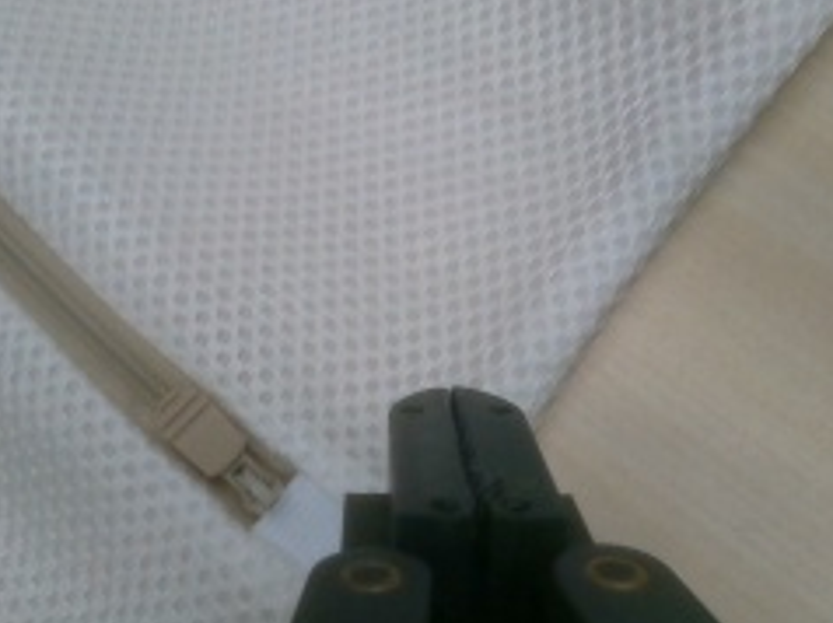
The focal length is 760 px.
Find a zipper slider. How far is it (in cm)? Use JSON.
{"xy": [197, 428], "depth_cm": 14.4}
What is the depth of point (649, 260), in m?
0.140
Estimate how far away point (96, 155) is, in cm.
16.0
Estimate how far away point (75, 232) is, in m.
0.157
